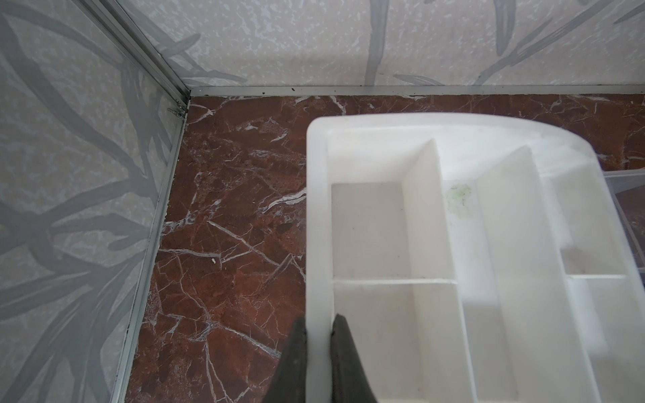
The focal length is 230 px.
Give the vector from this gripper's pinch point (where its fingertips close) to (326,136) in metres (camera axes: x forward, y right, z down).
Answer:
(0.024, 0.002, -0.082)

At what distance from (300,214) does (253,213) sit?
0.258ft

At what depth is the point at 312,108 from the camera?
0.420m

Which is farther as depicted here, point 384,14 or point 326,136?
point 384,14

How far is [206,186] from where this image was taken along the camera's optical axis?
1.289 ft

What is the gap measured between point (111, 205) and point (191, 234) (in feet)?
0.417

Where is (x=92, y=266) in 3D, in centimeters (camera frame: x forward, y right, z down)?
(33.2, -33.7, 9.2)

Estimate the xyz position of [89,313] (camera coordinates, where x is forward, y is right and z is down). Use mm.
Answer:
(330, -340, 155)

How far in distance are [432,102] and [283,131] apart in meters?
0.273

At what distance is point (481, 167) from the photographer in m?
0.160

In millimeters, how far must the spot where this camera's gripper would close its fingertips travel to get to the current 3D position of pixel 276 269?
268

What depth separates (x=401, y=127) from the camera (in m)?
0.121

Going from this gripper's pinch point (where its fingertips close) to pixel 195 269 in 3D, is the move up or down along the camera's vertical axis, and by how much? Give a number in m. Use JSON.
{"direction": "down", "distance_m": 0.052}

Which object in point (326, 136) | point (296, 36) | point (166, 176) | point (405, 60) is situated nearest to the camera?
point (326, 136)

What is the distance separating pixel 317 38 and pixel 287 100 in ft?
0.360

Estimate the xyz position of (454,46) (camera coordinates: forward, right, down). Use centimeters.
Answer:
(36.9, 21.7, -23.5)

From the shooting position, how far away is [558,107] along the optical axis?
0.390 meters

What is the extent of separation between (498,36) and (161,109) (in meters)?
0.602

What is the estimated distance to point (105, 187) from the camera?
0.348 meters

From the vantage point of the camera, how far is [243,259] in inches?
14.02

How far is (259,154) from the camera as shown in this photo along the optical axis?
40.2 centimetres

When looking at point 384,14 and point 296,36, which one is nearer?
point 384,14

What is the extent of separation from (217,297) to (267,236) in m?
0.111

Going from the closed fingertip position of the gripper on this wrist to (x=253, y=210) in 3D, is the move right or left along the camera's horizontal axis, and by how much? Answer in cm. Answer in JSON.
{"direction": "left", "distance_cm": 11.2}

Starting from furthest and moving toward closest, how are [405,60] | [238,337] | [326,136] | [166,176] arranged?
[166,176] → [405,60] → [238,337] → [326,136]

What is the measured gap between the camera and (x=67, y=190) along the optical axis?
30.0cm
